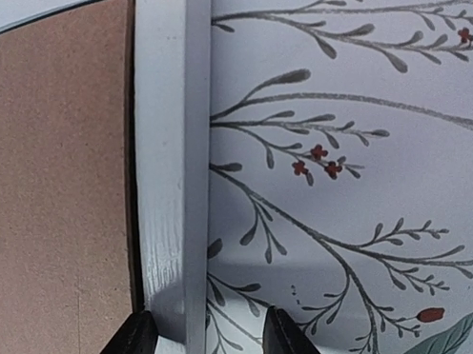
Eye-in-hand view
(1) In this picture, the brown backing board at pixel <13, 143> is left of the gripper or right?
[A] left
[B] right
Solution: [A] left
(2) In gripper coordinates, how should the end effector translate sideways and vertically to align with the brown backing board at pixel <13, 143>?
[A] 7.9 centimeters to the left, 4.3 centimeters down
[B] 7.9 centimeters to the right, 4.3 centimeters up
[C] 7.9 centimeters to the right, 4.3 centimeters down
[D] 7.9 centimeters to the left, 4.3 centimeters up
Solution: [D] 7.9 centimeters to the left, 4.3 centimeters up
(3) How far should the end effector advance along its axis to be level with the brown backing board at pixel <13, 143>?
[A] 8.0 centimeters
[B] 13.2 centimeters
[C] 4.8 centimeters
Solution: [C] 4.8 centimeters
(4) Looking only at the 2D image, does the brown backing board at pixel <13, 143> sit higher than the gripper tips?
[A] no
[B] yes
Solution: [B] yes
